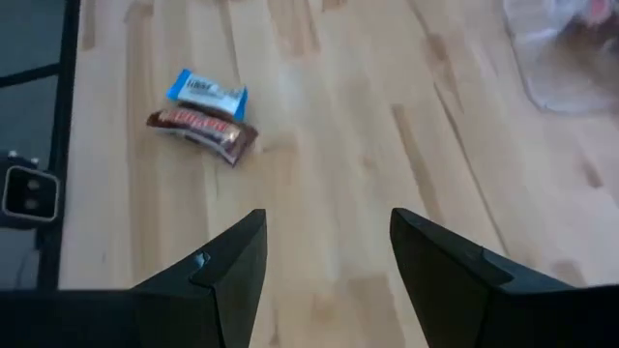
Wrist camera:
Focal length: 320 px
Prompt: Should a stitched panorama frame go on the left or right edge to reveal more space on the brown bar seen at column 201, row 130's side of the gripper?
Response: left

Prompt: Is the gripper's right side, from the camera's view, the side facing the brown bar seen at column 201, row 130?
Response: no

